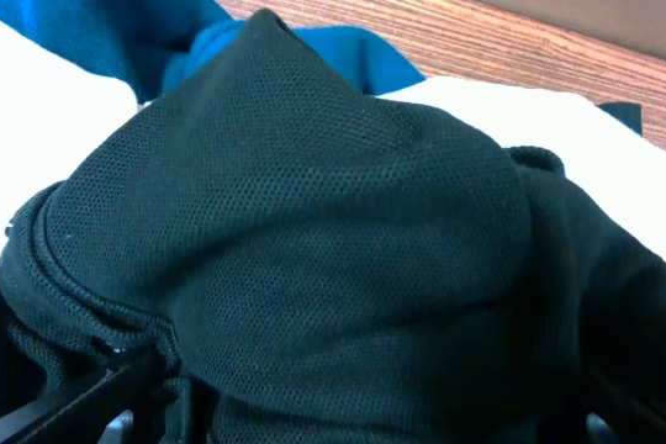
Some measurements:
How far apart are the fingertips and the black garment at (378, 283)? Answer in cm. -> Looks like 4.0 cm.
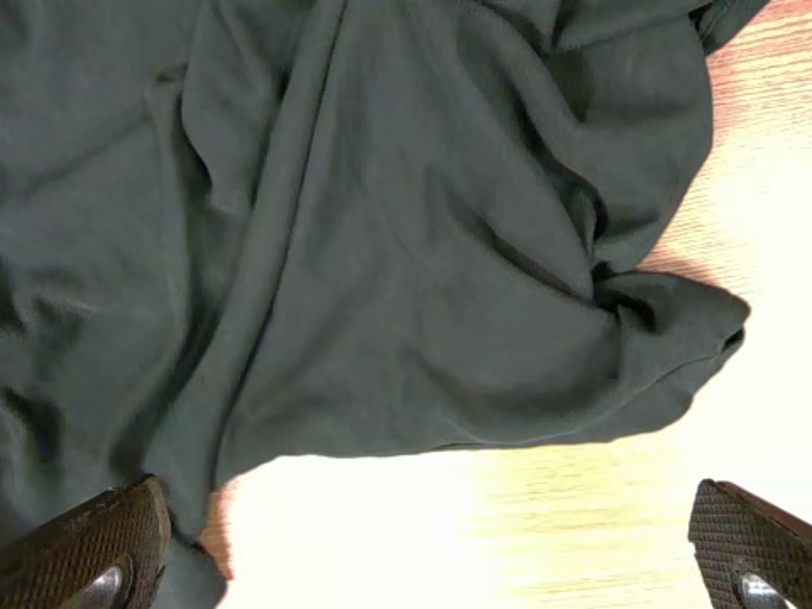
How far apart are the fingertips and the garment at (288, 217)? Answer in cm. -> Looks like 21.4 cm.
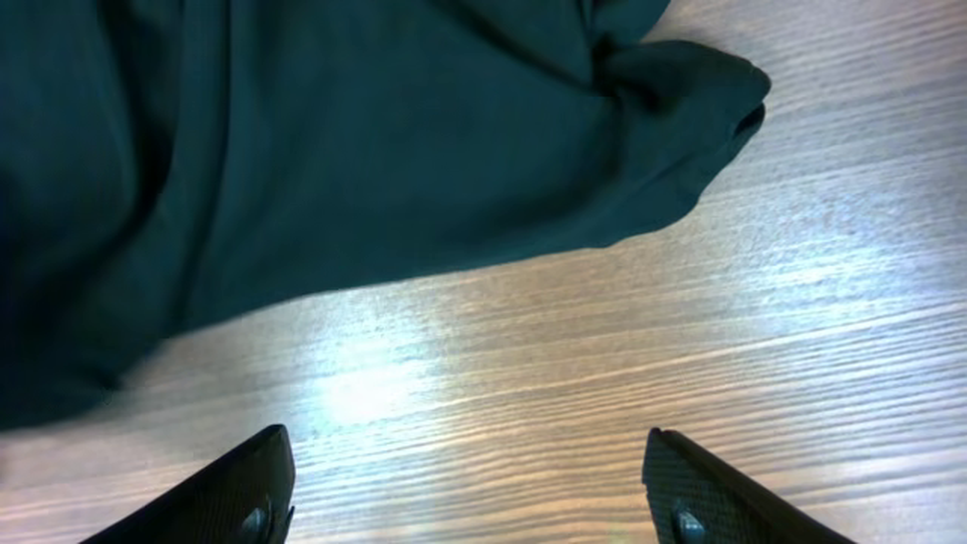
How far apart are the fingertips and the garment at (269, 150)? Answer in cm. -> Looks like 19.6 cm.
